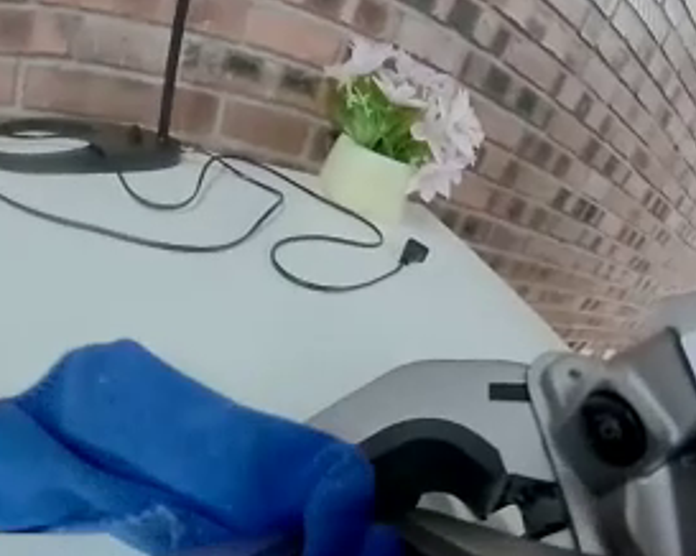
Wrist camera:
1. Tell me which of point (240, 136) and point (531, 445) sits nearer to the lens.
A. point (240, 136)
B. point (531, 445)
B.
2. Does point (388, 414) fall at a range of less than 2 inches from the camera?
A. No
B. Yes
A.
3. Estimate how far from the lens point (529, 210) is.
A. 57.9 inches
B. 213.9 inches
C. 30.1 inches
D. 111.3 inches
C.
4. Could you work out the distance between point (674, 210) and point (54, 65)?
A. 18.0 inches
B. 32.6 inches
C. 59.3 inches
C.
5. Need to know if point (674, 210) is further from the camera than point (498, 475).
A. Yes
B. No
A.
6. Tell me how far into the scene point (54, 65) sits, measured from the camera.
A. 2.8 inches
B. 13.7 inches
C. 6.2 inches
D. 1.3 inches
B.
